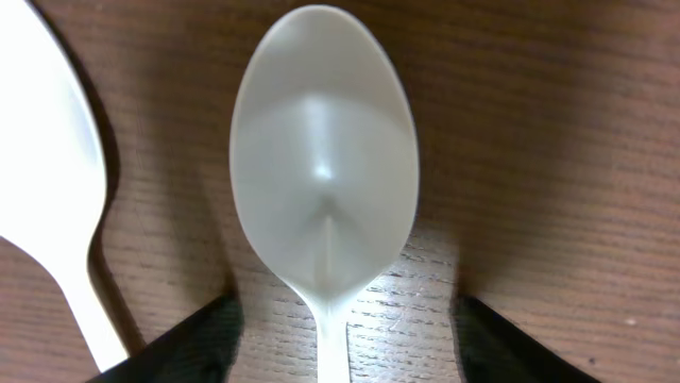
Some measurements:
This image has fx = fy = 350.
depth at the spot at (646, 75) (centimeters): 7.4
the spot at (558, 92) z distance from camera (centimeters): 7.5
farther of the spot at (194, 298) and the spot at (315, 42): spot at (194, 298)
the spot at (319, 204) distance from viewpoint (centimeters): 7.6
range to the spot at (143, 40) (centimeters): 7.0
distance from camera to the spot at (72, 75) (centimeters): 6.8
